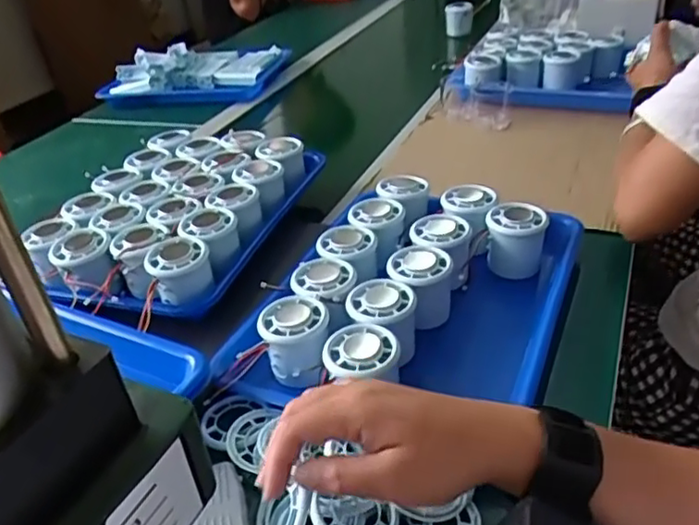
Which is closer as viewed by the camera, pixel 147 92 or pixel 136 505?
pixel 136 505

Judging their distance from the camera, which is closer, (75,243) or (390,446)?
(390,446)

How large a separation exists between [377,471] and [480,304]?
0.32 m

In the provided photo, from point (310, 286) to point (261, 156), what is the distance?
25.5 cm

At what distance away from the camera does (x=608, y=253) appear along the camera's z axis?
671mm

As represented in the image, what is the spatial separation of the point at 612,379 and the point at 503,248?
0.21 metres

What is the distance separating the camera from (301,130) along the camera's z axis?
2194 millimetres

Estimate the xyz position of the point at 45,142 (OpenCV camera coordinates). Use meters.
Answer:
(-0.516, -0.204, 1.069)

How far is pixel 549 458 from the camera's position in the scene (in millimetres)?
334

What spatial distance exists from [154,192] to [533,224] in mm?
400

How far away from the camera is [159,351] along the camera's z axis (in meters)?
0.51

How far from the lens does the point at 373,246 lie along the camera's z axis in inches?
23.51

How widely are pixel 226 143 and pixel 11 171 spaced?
1.372ft

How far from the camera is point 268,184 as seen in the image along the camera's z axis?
67.9cm

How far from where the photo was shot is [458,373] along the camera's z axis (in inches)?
21.90

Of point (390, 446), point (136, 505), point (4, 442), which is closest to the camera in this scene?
point (4, 442)

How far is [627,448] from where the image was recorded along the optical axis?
365 mm

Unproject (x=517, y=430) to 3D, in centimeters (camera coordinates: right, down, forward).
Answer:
(9.2, 9.1, 34.3)

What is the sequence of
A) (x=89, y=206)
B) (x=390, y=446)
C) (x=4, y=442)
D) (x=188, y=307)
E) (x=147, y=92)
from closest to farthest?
(x=4, y=442)
(x=390, y=446)
(x=188, y=307)
(x=89, y=206)
(x=147, y=92)

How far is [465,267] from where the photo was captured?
23.93 inches

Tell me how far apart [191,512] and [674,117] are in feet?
1.78

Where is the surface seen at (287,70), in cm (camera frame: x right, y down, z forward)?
(-12.2, -37.4, 123.0)

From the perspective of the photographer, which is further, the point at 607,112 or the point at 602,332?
the point at 607,112
